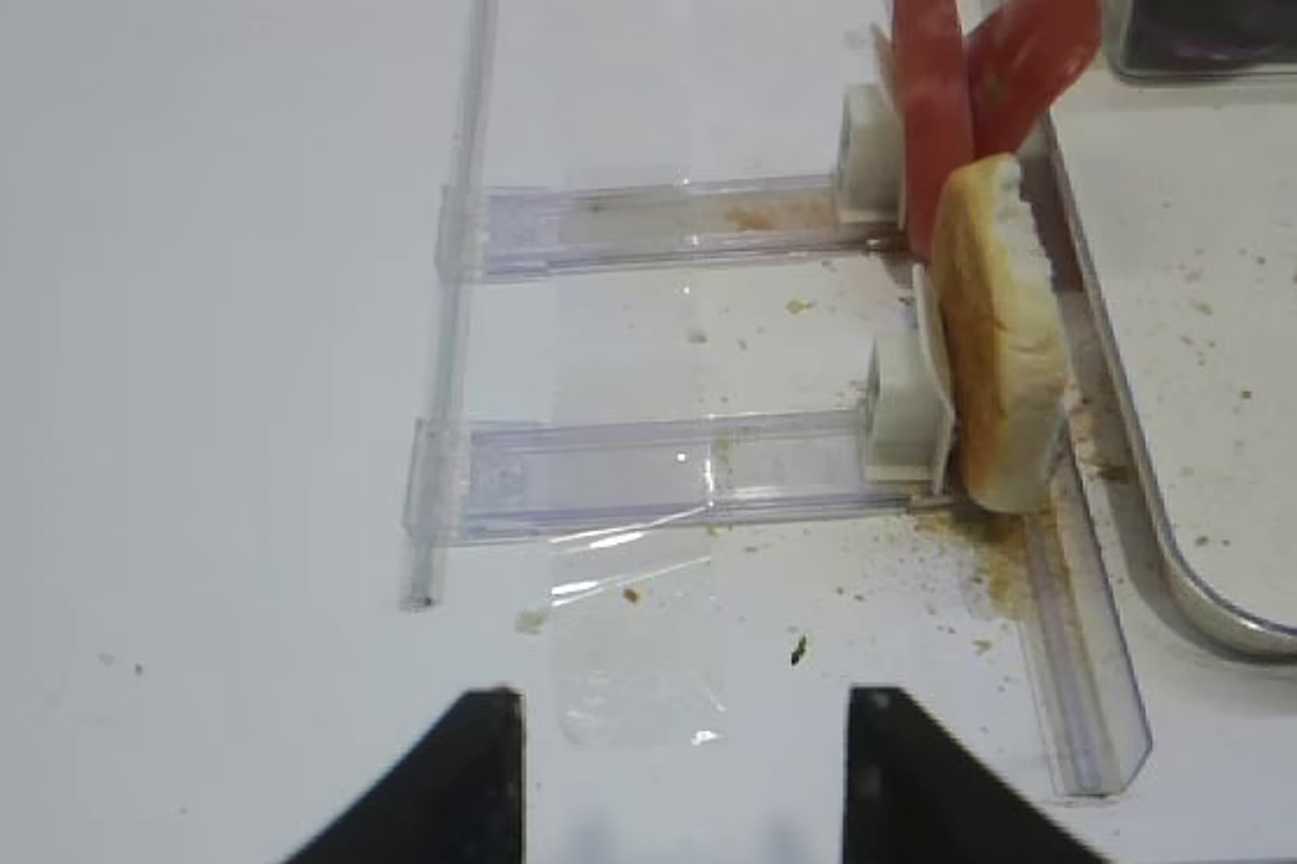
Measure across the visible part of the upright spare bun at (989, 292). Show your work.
Actual size ≈ 8.5 cm
Endpoints: (966, 166), (1031, 512)
Size in pixels = √((1031 - 966)² + (512 - 166)²) = 352 px
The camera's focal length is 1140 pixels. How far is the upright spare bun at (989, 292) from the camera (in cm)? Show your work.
Depth = focal length × actual size / size in pixels = 1140 × 8.5 / 352 = 27.5 cm
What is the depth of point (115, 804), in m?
0.29
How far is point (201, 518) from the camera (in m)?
0.33
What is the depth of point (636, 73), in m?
0.43
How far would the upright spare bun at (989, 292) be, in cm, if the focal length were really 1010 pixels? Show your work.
Depth = focal length × actual size / size in pixels = 1010 × 8.5 / 352 = 24.4 cm
